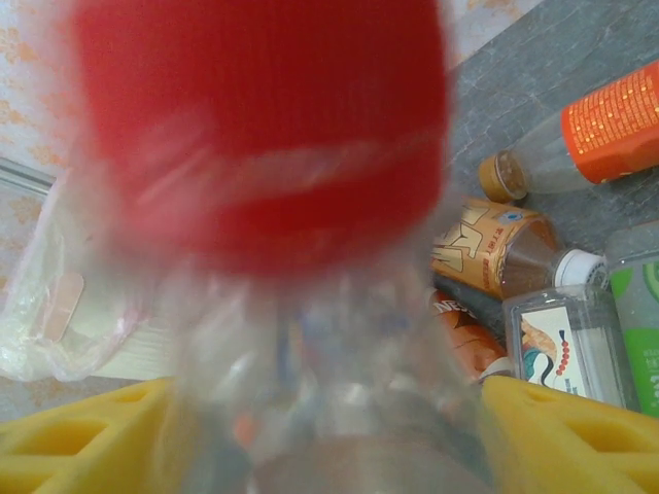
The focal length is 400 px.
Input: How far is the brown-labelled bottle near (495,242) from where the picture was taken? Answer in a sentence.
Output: The brown-labelled bottle near (495,242) lies at roughly 264 mm from the camera.
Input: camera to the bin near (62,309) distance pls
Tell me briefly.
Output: The depth of the bin near (62,309) is 420 mm.
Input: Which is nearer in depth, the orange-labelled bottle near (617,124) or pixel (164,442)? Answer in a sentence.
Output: Of the two, the orange-labelled bottle near (617,124) and pixel (164,442), the one nearest the camera is pixel (164,442).
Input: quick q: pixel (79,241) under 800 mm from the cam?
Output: yes
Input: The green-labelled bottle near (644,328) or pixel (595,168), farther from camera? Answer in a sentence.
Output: Measured from the camera, the farther of the green-labelled bottle near (644,328) and pixel (595,168) is pixel (595,168).
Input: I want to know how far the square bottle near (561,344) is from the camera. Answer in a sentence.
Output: The distance from the camera to the square bottle near (561,344) is 212 mm.
